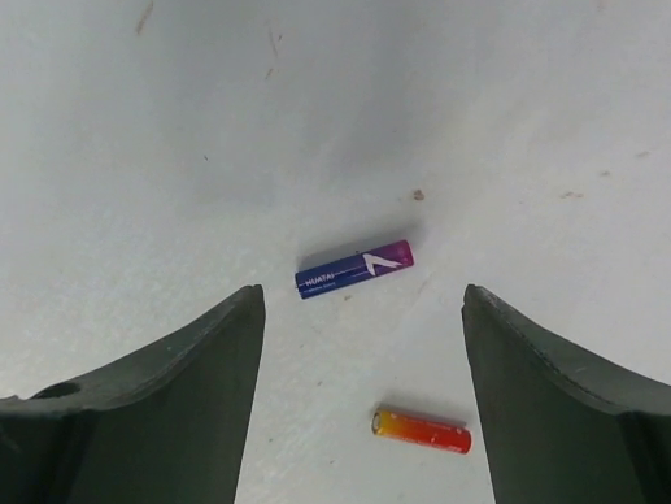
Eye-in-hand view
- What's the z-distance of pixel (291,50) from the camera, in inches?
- Somewhere near 6 inches.
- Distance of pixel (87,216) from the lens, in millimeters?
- Close to 178 millimeters.
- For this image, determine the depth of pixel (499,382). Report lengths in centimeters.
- 11 centimeters, roughly.
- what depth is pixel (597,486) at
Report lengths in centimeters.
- That's 6 centimeters.
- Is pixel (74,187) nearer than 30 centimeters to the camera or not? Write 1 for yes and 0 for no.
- 1
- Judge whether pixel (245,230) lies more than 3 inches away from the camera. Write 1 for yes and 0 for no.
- 1
